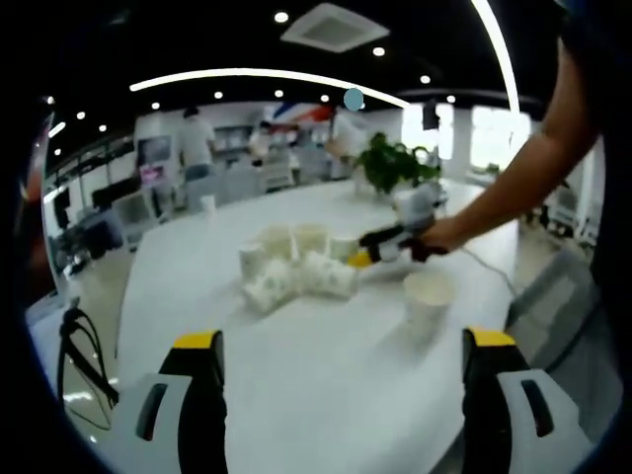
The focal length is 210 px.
the potted plant at pixel (395, 163) range from camera: 789mm.
the white table at pixel (296, 395) range from camera: 200mm.
the spot at (252, 390) range from camera: 198mm.
the spot at (424, 140) range from camera: 4530mm.
